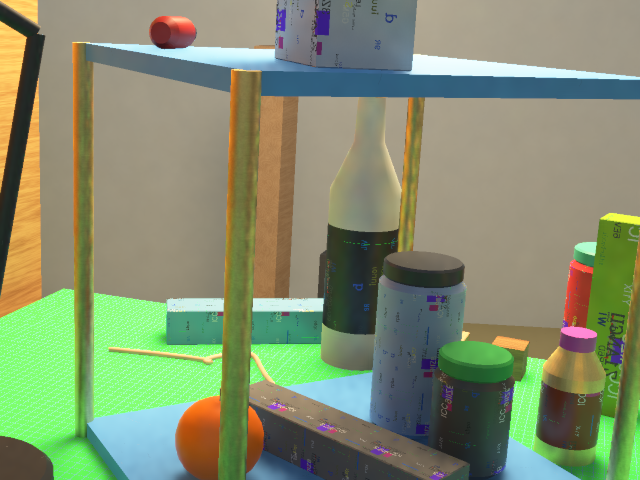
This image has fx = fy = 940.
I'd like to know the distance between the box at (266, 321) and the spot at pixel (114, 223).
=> 324.0 cm.
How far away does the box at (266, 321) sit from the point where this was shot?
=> 104.6 cm.
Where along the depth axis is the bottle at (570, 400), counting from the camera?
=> 78.5 cm.
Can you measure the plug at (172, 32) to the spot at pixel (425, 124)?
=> 343.0 cm.
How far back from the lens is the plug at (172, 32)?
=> 68.3 cm.
